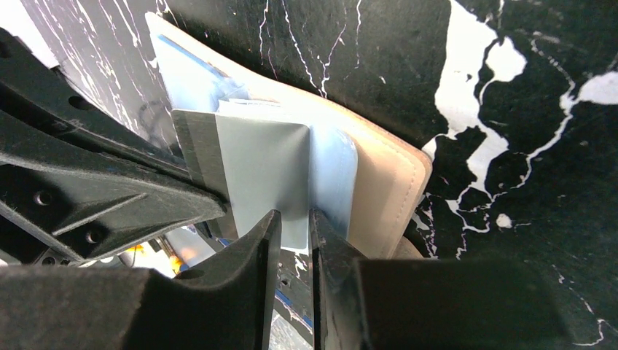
Is the point at (x=208, y=332) more distant from the camera than 10cm? (yes/no)
no
How far is the point at (x=275, y=149) beyond the point at (x=592, y=160) as seen from the camera (cm)? Just the number.
6.8
Is the point at (x=600, y=140) nearer the camera than the point at (x=67, y=209), or is it the reverse?
point at (x=600, y=140)
What's the distance to the point at (x=525, y=195) from the camera position (cm)? Just the number.
7.8
Let me know whether the point at (x=65, y=14) is farther from the camera than 15cm. (yes/no)
yes
